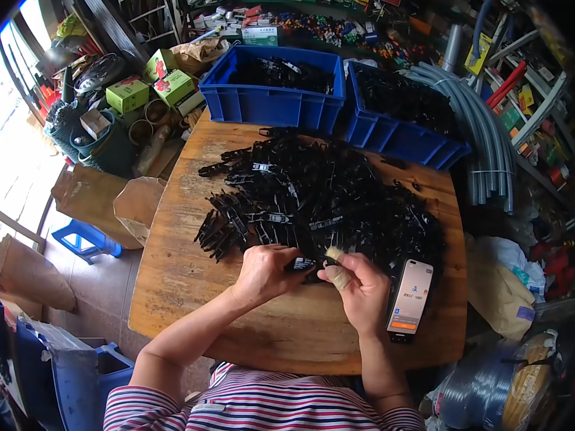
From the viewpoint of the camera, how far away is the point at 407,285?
1.147 ft

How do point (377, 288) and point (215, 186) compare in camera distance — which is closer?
point (377, 288)

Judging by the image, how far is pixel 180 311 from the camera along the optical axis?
1.114ft

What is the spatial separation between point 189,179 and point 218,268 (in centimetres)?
21.8

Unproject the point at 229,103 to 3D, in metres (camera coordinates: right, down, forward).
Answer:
(-0.137, -0.270, 0.471)

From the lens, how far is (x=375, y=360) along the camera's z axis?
0.25 m

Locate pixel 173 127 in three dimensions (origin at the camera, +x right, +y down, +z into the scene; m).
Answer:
(-0.741, -0.585, 1.226)

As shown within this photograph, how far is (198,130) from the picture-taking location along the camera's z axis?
522mm

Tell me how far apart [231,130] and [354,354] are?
0.57 metres

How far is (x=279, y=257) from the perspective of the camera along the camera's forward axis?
279 millimetres

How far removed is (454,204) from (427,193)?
0.361ft

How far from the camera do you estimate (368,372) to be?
0.27 m

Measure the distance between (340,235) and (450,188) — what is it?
403 millimetres

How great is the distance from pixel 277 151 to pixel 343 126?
198 millimetres

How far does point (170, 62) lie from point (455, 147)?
153.8 centimetres

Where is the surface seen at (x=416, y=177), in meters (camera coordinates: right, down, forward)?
(0.341, -0.103, 0.505)

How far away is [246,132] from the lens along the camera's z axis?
522 mm

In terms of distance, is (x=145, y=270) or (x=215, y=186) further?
(x=215, y=186)

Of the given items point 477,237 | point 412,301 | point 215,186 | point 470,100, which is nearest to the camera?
point 412,301

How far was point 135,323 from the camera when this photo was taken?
12.47 inches

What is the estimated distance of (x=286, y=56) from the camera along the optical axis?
54.0 centimetres

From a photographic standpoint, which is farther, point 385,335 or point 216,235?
point 216,235

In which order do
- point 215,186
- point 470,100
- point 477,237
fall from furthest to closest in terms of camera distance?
point 477,237 → point 470,100 → point 215,186
